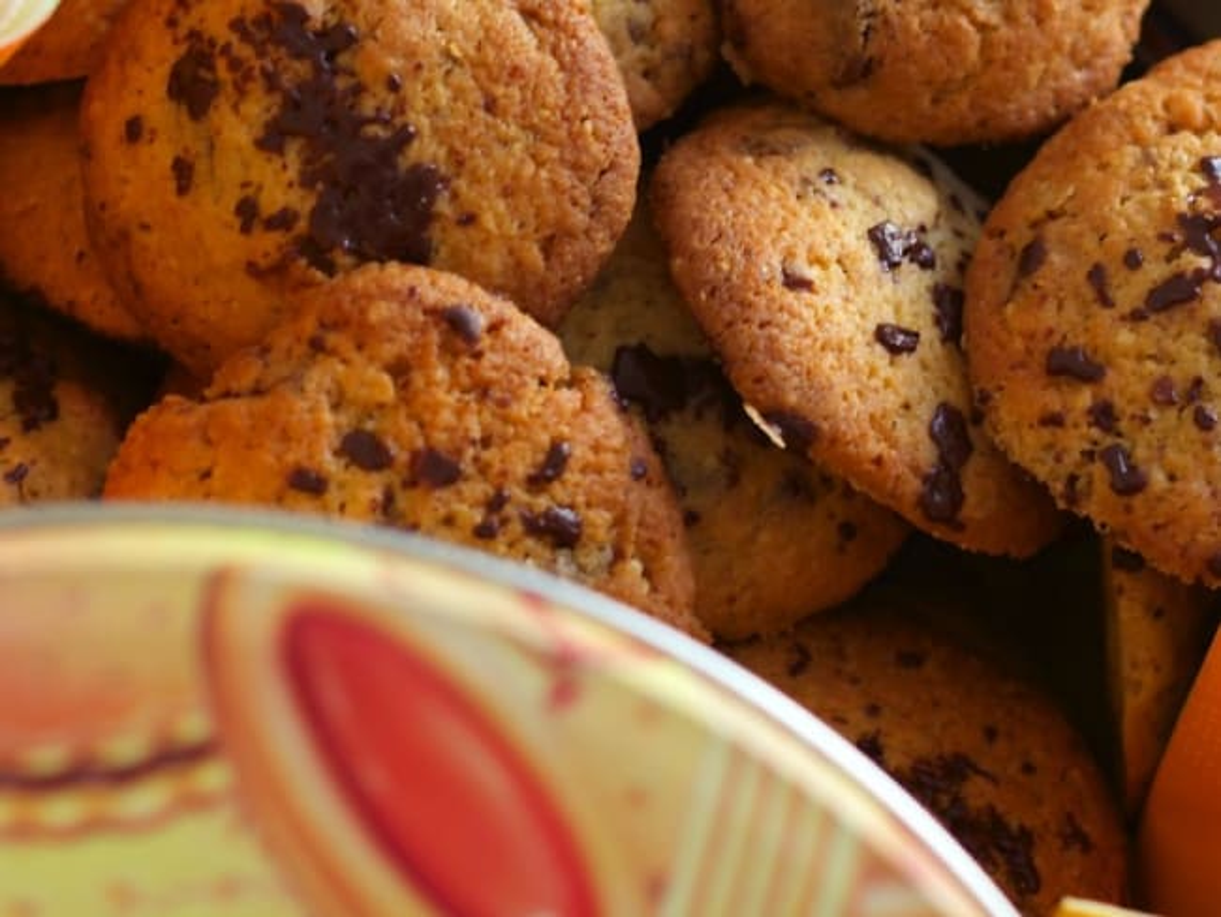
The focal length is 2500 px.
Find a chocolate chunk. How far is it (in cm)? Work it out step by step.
Position in the image: (947, 465)
Opposite edges: (940, 521), (951, 404)
Size in pixels = √((951 − 940)² + (521 − 404)²) = 118 px
Actual size ≈ 1.3 cm
Depth = focal length × actual size / size in pixels = 2500 × 1.3 / 118 = 27.5 cm
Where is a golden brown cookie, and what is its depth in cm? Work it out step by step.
Position in the image: (427, 435)
Opposite edges: (162, 401), (669, 491)
Size in pixels = √((669 − 162)² + (491 − 401)²) = 515 px
Actual size ≈ 5.2 cm
Depth = focal length × actual size / size in pixels = 2500 × 5.2 / 515 = 25.2 cm
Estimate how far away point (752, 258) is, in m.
0.270
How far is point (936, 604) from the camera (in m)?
0.313
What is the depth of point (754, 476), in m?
0.285
